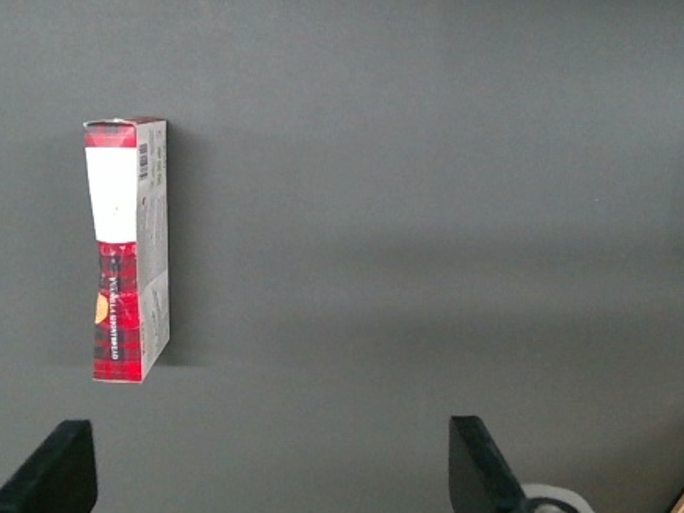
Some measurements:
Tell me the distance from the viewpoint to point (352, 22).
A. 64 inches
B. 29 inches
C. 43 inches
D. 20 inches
D
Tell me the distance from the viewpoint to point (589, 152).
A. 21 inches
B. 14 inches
A
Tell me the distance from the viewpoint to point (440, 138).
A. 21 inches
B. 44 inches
A
